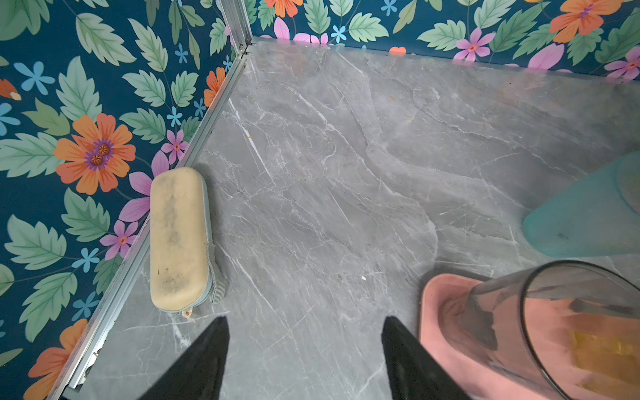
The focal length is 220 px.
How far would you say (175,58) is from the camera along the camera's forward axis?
0.393m

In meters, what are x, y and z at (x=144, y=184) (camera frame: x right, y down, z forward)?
(-0.278, -0.029, 0.384)

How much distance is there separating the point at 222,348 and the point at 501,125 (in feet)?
1.546

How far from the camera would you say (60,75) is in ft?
0.838

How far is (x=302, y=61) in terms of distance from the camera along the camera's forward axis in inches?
17.86

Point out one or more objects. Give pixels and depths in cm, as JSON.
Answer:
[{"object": "smoky grey tumbler", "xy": [554, 312], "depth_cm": 18.5}]

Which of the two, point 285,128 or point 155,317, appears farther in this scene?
point 285,128

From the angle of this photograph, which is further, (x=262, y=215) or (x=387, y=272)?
(x=262, y=215)

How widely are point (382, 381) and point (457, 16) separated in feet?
1.775

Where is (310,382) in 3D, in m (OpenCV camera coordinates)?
(0.004, 0.188, 0.250)

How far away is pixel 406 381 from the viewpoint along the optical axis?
75 mm

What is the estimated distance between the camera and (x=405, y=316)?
0.878 feet

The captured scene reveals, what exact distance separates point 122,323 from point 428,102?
1.817 ft

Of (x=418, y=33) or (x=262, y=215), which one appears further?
(x=418, y=33)

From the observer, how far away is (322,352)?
0.260 metres

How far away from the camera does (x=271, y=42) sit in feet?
1.594

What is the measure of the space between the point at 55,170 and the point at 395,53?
1.917 ft

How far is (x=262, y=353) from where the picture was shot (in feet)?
0.867
